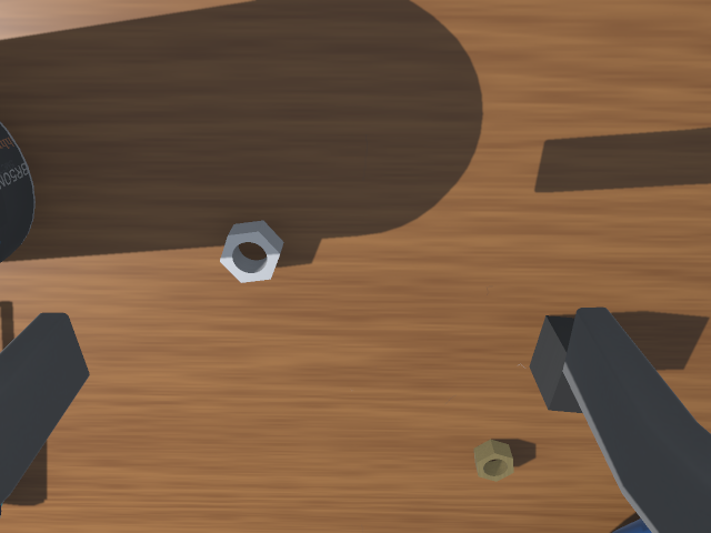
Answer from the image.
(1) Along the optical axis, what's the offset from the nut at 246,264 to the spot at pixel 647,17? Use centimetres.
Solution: -3.6 centimetres
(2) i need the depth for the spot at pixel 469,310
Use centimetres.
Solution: 21.0 centimetres
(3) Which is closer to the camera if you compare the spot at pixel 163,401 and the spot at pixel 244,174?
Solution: the spot at pixel 244,174
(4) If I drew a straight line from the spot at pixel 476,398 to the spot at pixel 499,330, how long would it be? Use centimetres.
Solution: 3.6 centimetres
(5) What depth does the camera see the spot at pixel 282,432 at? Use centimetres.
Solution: 24.2 centimetres
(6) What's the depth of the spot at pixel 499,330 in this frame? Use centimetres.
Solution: 21.4 centimetres
